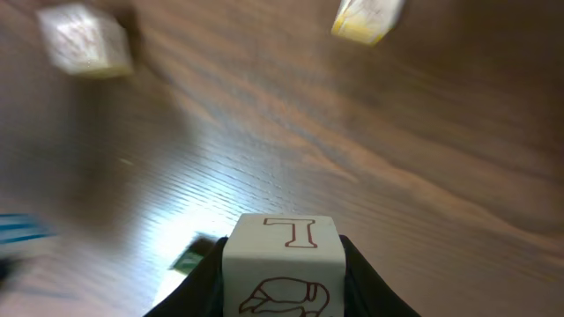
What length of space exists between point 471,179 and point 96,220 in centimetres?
27.2

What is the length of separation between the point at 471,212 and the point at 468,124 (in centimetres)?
6.1

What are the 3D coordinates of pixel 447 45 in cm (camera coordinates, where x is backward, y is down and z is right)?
(-17.6, -7.0, 10.4)

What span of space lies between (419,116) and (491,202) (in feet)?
0.254

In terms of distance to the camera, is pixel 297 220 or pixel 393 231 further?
pixel 393 231

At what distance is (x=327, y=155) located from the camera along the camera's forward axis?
19.4cm

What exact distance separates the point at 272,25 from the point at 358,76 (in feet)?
0.208

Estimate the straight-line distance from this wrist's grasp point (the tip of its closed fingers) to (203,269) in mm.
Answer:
29

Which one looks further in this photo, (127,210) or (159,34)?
(127,210)

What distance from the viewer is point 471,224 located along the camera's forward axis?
0.642ft

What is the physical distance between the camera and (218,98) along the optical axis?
192 millimetres

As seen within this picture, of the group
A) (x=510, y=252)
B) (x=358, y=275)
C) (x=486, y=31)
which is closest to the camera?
(x=358, y=275)

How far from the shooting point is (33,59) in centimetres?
19.6

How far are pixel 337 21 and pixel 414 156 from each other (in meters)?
0.099

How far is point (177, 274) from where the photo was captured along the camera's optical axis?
0.204 metres

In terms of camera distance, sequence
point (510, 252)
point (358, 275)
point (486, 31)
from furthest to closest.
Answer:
point (510, 252) → point (486, 31) → point (358, 275)

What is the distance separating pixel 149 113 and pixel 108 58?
41mm

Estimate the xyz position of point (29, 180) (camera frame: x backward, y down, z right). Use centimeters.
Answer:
(-21.4, 1.8, -18.9)

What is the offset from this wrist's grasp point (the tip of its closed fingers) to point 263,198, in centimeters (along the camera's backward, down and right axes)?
(-10.8, -0.6, -1.1)

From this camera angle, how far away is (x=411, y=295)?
209 millimetres

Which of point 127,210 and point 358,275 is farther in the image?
point 127,210

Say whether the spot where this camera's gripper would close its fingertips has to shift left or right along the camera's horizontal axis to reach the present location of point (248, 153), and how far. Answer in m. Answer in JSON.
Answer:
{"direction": "left", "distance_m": 0.021}

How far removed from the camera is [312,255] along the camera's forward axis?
0.223ft

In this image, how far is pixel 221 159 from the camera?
20.0 centimetres

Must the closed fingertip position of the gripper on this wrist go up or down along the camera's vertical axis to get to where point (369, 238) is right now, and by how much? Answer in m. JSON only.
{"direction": "down", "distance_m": 0.023}

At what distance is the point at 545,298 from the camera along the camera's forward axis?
7.94 inches

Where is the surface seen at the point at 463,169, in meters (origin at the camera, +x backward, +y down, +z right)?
(-0.189, 0.008, 0.123)
